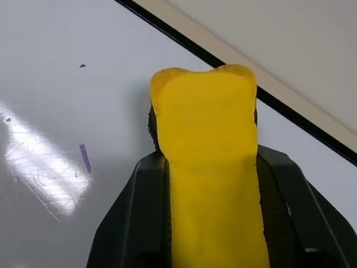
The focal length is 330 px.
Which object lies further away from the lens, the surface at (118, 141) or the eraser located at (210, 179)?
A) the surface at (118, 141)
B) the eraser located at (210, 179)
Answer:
A)
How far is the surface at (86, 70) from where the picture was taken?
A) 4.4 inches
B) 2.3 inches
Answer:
A)
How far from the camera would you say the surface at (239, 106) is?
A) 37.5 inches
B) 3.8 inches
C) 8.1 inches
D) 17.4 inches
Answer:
B)
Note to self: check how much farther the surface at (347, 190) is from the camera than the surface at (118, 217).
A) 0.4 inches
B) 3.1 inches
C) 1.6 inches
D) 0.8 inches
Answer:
C)
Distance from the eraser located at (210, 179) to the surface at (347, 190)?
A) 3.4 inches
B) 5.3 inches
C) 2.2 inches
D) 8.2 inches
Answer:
C)
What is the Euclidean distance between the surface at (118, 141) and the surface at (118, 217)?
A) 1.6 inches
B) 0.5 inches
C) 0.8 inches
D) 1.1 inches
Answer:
A)
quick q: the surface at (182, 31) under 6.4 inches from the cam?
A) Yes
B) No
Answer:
A)
